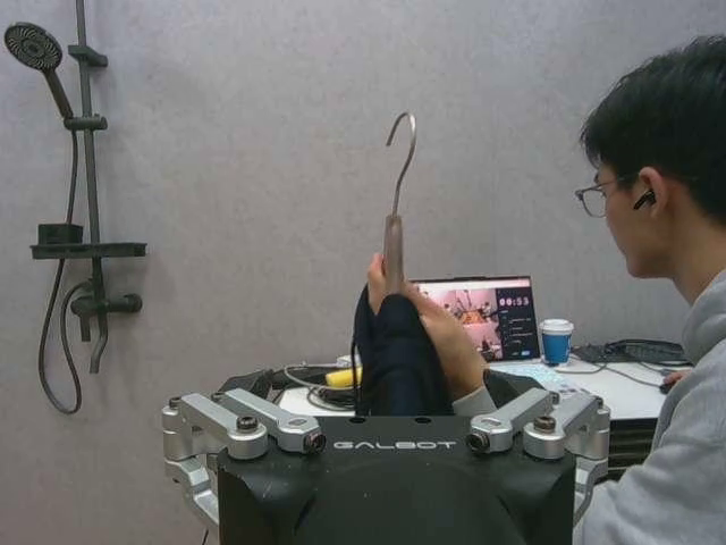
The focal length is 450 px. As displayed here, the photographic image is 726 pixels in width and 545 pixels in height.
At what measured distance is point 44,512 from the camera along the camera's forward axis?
1.38 m

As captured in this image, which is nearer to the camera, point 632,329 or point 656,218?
point 656,218

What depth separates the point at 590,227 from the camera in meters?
1.36

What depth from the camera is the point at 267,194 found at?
1.33m

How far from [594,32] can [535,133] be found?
0.34m

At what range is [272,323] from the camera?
136.1 centimetres

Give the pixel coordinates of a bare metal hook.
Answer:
[413,133]

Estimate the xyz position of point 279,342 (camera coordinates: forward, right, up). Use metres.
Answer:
(1.366, -0.243, -0.205)

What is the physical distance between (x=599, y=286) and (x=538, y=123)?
0.54 metres

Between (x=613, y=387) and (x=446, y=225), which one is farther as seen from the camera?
(x=446, y=225)

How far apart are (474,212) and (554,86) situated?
444 millimetres

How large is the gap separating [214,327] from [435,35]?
109.6cm

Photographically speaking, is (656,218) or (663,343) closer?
(656,218)

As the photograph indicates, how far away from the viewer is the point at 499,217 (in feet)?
4.44

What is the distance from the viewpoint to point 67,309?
1.34 metres

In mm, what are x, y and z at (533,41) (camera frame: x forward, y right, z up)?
(1318, 521, 698)

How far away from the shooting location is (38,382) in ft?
4.45

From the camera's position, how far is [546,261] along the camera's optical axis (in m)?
1.36
